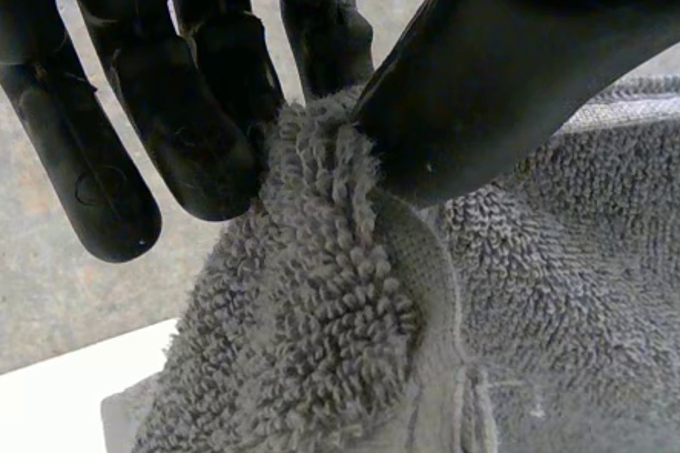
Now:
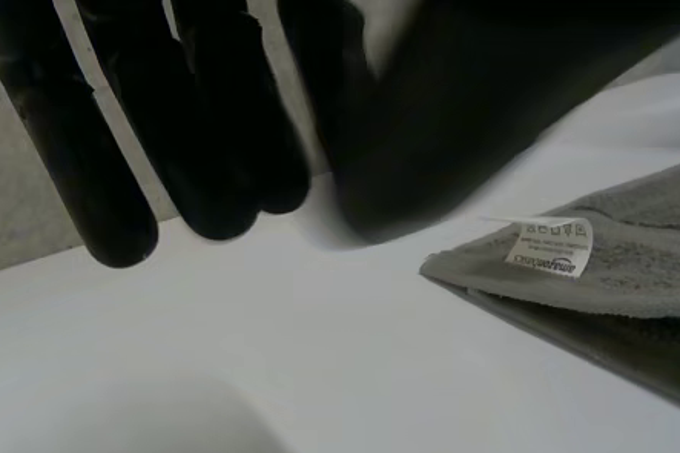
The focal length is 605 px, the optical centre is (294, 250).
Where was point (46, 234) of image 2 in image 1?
[145, 306]
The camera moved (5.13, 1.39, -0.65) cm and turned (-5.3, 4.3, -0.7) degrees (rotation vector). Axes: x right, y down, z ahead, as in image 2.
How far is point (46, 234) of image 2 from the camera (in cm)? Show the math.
In image 1: (145, 306)
Lens distortion: small
Without the rotation = (145, 306) rotated by (5.3, -4.3, 0.7) degrees = (96, 248)
Disparity in x = 96 − 46 = 50 px
Pixels from centre = 96 − 294 = -198 px
Depth = (focal length × move right − pixels from centre × move ahead) / disparity = (605 × 5.13 − (-198) × (-0.65)) / 50 = (3103.65 − 128.7) / 50 = 2974.95 / 50 = 59.5 cm
